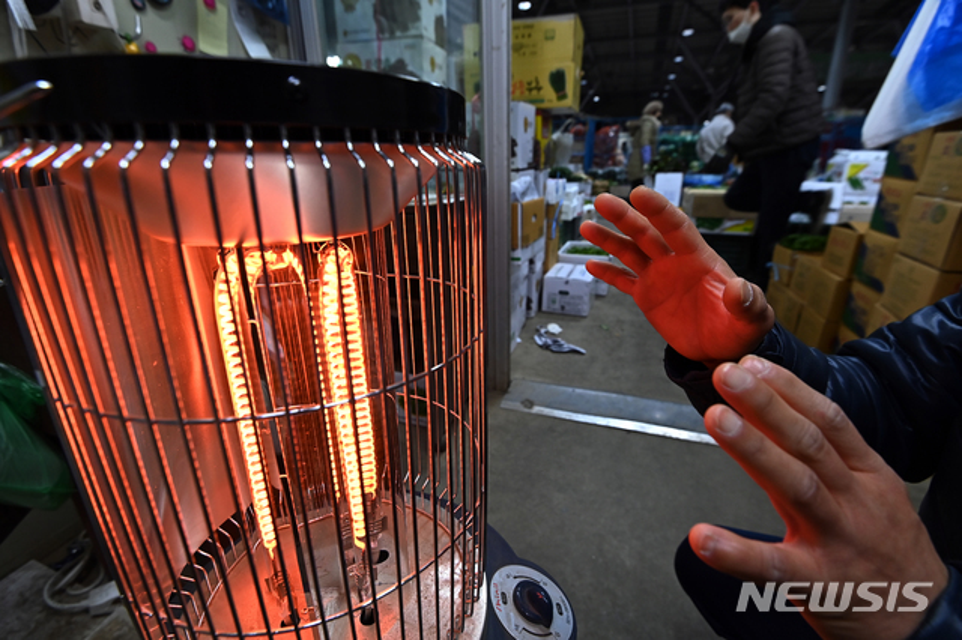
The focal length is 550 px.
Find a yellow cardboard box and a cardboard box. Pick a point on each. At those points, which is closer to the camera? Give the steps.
Yellow cardboard box: at (547, 39), depth ≈ 299.6 cm
Cardboard box: at (399, 57), depth ≈ 184.7 cm
Compare the depths: 184.7 < 299.6
Closer: cardboard box
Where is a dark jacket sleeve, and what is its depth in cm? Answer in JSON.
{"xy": [767, 87], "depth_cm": 222.3}
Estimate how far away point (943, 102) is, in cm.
156.4
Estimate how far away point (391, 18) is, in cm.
182.2
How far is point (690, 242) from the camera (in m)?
0.879
